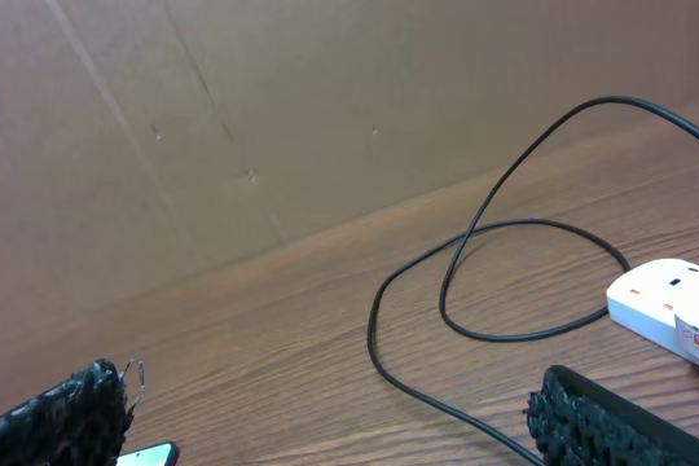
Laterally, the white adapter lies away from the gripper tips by 199 mm right.
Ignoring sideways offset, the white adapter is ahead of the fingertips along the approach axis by 132 mm.
